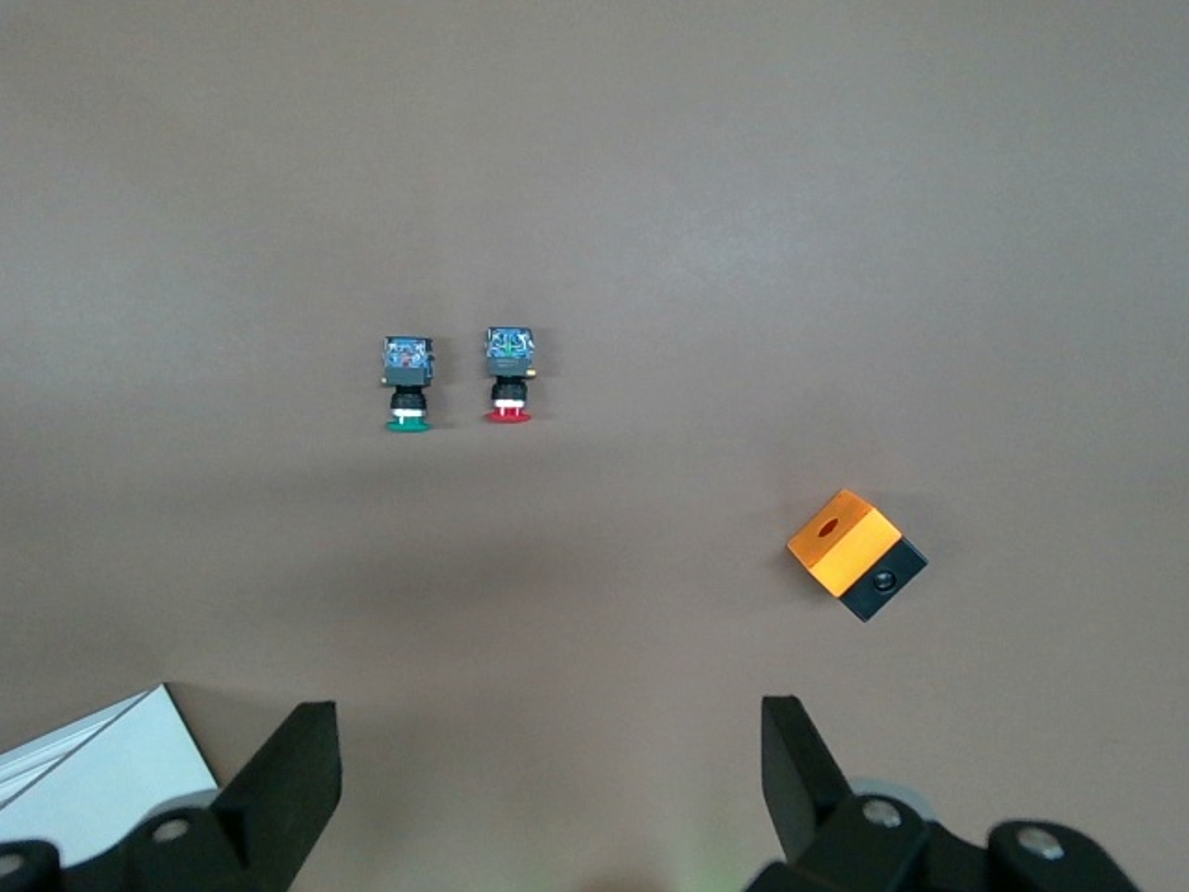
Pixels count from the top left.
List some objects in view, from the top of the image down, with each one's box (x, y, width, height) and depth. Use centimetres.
small blue robot figurine: [487, 327, 48, 97]; 59.8 cm
small blue robot figurine: [381, 336, 52, 97]; 59.6 cm
orange and black block: [788, 491, 139, 132]; 56.4 cm

